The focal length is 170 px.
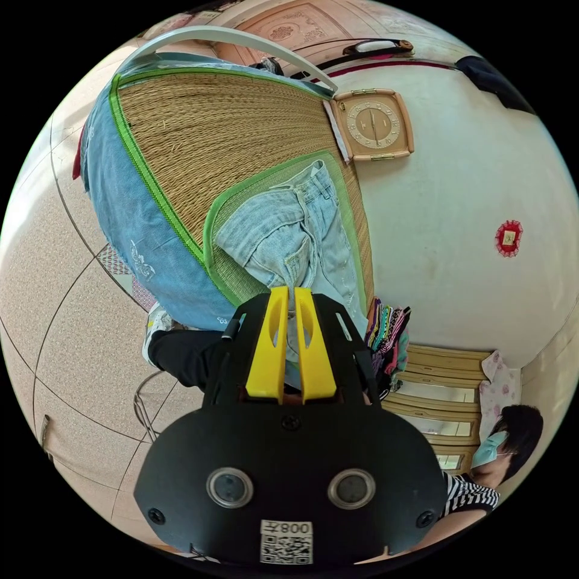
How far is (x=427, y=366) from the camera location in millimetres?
1781

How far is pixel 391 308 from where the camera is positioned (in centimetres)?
157.6

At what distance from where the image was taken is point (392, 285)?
155.5 centimetres

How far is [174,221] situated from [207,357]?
12.65 inches

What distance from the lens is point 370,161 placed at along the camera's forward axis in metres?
0.850

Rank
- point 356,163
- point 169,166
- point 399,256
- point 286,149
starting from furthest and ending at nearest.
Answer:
point 399,256
point 356,163
point 286,149
point 169,166

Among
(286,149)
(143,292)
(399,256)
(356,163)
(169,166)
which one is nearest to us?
(169,166)

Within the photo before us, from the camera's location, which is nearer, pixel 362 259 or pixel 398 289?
pixel 362 259

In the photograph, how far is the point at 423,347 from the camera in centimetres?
198.2

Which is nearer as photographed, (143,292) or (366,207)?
(143,292)

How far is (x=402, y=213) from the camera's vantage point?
39.76 inches

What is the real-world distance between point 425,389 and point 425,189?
7.644ft

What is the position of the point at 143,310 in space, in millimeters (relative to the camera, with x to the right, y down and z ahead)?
(-757, 78, 662)

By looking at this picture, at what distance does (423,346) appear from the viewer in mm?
1989

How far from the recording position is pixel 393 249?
1.279m

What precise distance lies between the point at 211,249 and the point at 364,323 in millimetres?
1262

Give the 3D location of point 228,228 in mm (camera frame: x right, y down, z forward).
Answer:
(-109, -113, 267)

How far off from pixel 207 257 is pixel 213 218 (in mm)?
71

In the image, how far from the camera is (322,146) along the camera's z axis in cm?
57.6

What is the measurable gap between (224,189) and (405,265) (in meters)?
1.553

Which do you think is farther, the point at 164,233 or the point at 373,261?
the point at 373,261

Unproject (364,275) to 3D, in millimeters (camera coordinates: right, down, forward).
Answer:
(569, -150, 1271)

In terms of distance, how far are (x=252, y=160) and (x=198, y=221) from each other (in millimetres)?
210
